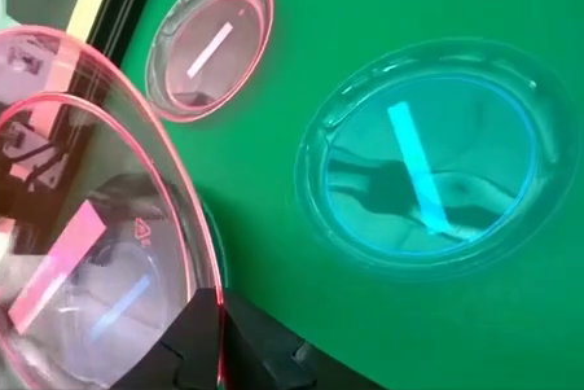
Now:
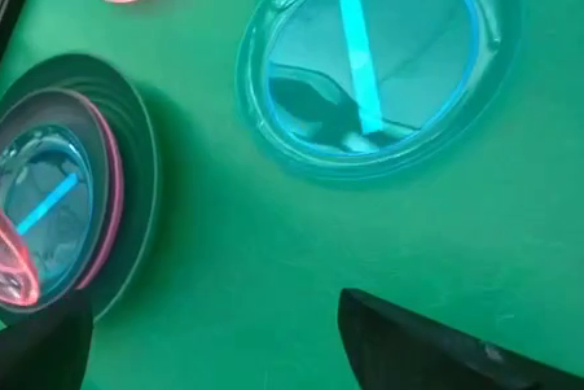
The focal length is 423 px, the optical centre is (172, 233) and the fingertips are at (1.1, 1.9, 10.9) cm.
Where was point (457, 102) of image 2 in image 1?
[516, 214]
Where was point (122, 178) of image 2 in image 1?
[195, 272]
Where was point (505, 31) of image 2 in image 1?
[562, 155]
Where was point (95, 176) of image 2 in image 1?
[167, 277]
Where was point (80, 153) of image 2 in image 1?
[152, 257]
